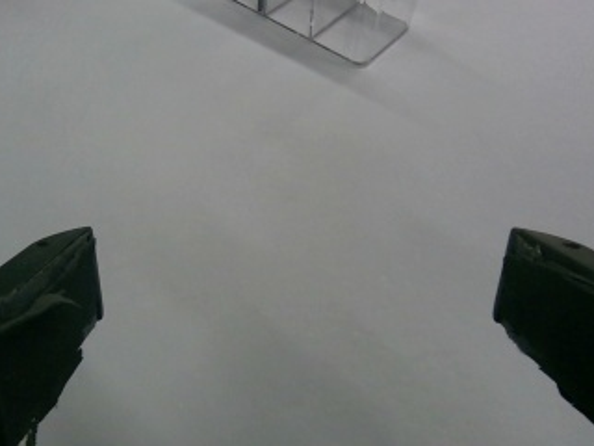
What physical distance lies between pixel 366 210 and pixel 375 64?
0.11m

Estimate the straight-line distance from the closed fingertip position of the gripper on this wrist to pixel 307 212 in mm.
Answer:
95

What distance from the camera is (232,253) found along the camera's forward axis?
19.3 cm

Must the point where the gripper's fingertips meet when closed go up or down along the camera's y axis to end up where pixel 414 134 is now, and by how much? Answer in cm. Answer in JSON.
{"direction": "up", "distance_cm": 5.7}

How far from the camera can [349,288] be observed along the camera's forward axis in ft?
0.61

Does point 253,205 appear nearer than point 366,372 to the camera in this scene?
No

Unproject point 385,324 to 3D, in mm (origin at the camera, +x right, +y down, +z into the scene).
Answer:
(38, 44, 180)

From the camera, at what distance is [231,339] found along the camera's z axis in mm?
173

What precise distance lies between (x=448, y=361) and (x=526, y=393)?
0.03 metres

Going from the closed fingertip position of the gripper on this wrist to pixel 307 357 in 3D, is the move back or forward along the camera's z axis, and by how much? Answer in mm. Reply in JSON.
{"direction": "forward", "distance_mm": 59}

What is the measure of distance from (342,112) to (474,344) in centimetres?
14.2

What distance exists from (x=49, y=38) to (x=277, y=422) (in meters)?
0.29

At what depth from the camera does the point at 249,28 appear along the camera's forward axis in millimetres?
280

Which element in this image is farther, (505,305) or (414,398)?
(414,398)

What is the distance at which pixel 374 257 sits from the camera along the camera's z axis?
0.20 m

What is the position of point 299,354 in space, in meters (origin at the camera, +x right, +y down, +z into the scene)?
(0.001, 0.055, 0.172)

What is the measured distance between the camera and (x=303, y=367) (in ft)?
0.56

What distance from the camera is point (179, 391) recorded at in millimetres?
162

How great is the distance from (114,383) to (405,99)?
0.22 meters

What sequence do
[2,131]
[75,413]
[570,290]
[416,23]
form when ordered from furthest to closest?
[416,23] > [2,131] > [75,413] > [570,290]

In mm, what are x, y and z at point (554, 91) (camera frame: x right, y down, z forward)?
(155, -79, 260)

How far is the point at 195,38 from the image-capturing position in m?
0.27

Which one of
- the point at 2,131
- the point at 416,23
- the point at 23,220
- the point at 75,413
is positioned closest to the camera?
the point at 75,413

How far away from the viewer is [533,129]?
0.24 m

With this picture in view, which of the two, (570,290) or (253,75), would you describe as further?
(253,75)

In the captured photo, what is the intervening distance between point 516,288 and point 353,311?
0.336ft

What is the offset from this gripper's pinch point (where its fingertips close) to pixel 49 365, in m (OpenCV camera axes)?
(-0.039, 0.018, -0.048)
